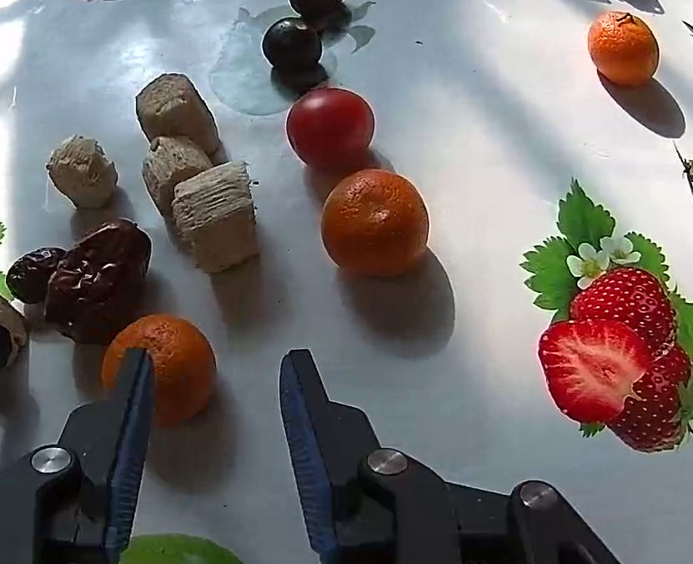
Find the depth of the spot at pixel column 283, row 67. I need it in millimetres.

~212 millimetres.

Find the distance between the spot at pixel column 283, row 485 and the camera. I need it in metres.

~0.136 metres.

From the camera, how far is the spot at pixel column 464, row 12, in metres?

~0.232 metres.

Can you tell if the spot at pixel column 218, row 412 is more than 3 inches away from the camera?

Yep.

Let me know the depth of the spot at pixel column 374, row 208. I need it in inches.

~5.8 inches.

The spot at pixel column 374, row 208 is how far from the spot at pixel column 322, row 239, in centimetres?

~2.1 centimetres.

